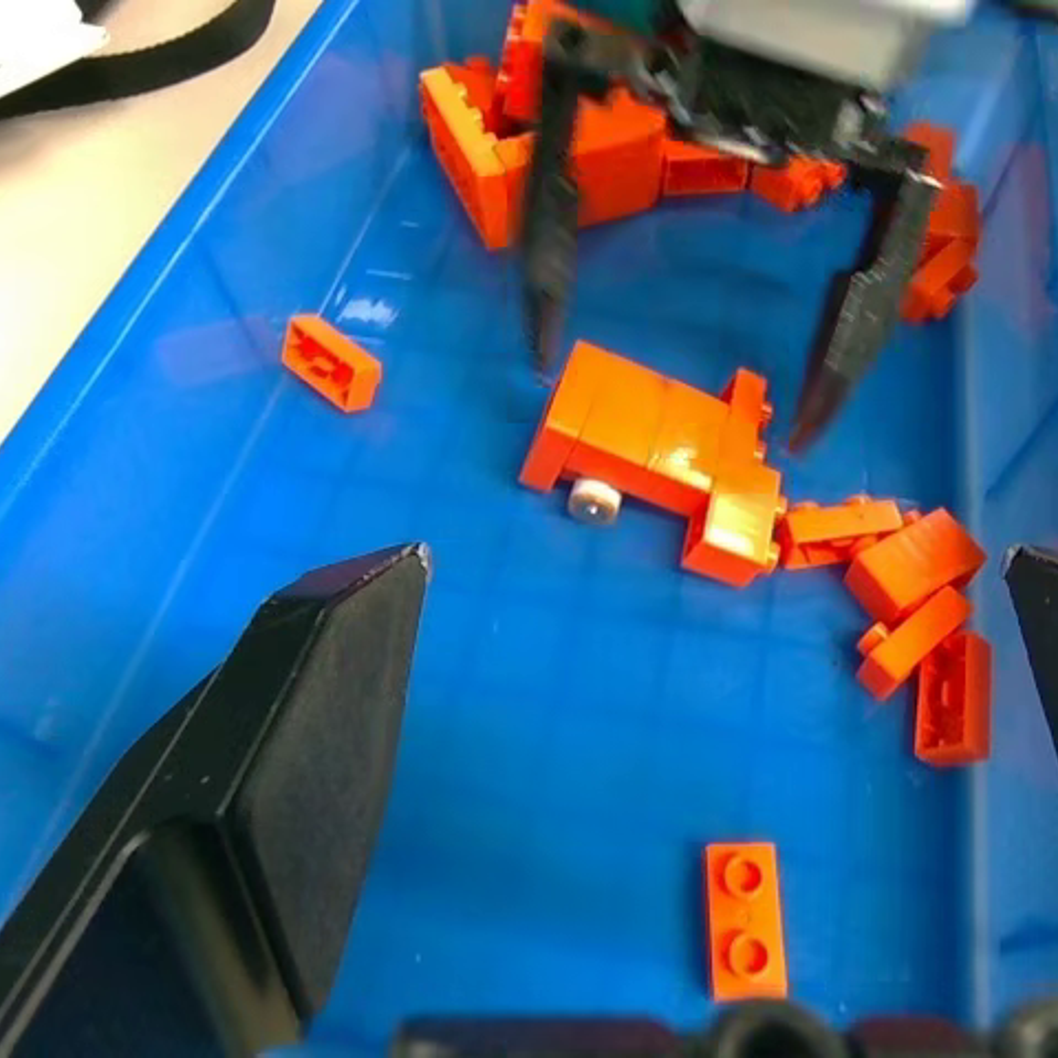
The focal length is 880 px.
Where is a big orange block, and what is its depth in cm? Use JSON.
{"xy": [743, 880], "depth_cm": 18.0}
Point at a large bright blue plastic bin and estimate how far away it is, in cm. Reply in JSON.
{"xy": [616, 710], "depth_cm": 20.6}
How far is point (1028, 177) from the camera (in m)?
0.254
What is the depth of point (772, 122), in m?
0.190
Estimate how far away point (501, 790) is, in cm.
19.5
